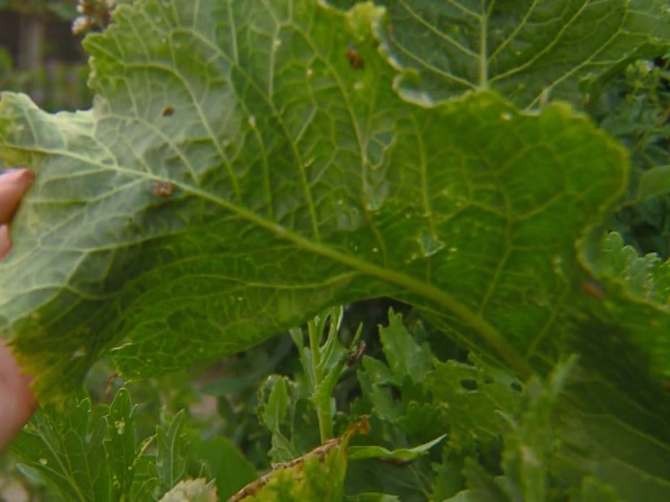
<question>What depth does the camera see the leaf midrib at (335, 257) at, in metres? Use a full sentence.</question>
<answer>The estimated depth of the leaf midrib at (335, 257) from the camera is 0.533 metres.</answer>
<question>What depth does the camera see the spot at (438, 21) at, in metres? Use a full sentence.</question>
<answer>The estimated depth of the spot at (438, 21) from the camera is 0.569 metres.</answer>
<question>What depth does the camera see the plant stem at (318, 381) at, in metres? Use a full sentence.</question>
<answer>The estimated depth of the plant stem at (318, 381) from the camera is 0.629 metres.</answer>
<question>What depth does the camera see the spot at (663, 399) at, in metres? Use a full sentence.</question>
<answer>The estimated depth of the spot at (663, 399) from the camera is 0.492 metres.</answer>
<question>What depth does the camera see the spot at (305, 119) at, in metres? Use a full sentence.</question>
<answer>The estimated depth of the spot at (305, 119) from the camera is 0.516 metres.</answer>
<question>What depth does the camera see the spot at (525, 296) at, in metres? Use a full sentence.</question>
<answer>The estimated depth of the spot at (525, 296) from the camera is 0.518 metres.</answer>
